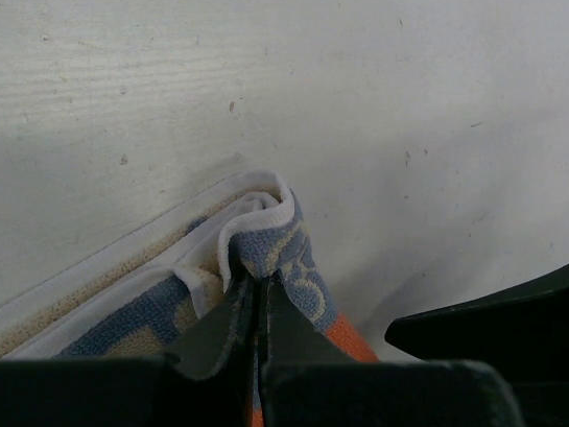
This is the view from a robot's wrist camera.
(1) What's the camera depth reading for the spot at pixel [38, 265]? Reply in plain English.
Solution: The depth is 0.123 m.
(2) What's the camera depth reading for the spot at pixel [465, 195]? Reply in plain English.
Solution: The depth is 0.243 m.
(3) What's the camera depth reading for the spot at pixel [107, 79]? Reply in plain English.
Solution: The depth is 0.127 m.
